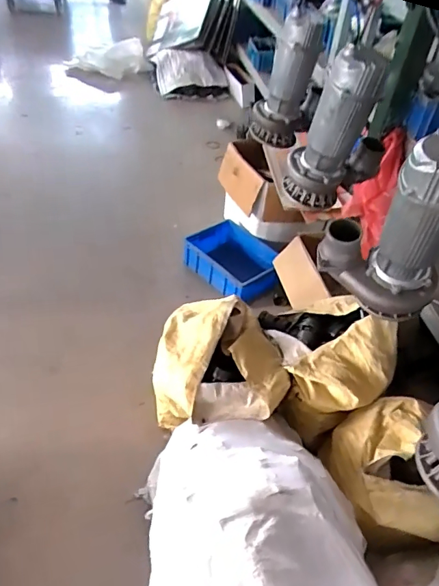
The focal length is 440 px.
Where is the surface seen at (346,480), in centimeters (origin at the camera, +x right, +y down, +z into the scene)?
(32.5, 48.1, 113.7)

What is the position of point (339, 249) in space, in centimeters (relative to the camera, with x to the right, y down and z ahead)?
(24.9, -9.0, 92.0)

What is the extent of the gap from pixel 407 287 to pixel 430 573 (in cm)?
63.5

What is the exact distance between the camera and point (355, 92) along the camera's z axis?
38.68 inches

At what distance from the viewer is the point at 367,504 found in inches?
43.88

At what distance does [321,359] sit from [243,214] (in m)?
1.07

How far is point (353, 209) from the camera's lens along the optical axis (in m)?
1.70

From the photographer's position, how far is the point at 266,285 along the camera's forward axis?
1926 millimetres

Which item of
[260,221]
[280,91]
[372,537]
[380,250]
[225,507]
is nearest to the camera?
[225,507]

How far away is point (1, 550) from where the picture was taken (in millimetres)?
1191

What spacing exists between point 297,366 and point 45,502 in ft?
2.73

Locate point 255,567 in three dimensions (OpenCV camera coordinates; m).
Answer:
(0.056, 0.427, 0.690)

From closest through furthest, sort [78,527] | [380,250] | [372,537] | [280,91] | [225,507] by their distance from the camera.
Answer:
[225,507]
[380,250]
[372,537]
[78,527]
[280,91]

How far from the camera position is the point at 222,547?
2.434 ft

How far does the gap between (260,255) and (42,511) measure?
1426mm

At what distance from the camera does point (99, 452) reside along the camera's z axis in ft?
4.62

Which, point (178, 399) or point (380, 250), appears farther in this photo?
point (178, 399)

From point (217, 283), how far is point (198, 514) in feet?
4.21

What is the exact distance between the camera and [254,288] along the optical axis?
1.92m

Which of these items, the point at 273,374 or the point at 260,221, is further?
the point at 260,221

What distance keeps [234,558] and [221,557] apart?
3.2cm

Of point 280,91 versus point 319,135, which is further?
point 280,91

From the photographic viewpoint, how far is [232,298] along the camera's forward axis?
1196 mm
